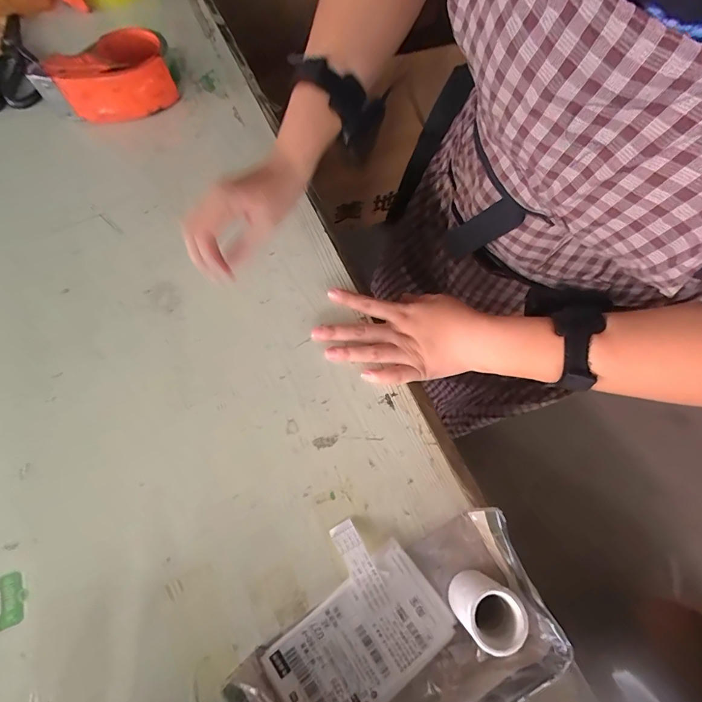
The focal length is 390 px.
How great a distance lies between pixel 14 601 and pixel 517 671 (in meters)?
0.40

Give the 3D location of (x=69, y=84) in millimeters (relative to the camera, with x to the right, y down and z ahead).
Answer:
(-348, -328, 477)

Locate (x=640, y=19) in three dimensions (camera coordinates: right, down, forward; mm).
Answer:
(123, -141, 164)

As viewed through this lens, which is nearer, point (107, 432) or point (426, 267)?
point (107, 432)

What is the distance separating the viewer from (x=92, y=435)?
372 millimetres

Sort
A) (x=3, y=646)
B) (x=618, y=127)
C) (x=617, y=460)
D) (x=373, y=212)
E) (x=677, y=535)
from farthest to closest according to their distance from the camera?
(x=617, y=460) → (x=677, y=535) → (x=373, y=212) → (x=3, y=646) → (x=618, y=127)

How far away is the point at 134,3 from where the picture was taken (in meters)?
0.66

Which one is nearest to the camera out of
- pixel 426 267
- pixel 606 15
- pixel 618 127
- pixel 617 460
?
pixel 606 15

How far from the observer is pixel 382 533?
0.34 metres

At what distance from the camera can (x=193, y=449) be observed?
1.193 feet

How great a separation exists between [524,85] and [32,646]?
1.766 ft

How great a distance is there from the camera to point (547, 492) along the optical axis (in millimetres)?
1466

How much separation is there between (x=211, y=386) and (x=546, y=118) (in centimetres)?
34.5

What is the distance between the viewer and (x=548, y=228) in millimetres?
360

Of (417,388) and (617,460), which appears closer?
(417,388)

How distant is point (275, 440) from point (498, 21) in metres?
0.34

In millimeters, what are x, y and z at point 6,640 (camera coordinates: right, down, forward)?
(-281, 236, 316)

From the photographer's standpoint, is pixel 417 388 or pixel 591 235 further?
pixel 417 388

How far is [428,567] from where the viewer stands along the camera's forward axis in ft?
1.09

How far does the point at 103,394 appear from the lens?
386 mm

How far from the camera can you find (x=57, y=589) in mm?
328

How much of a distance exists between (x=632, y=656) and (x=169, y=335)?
1.06 m

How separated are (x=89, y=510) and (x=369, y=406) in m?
0.27
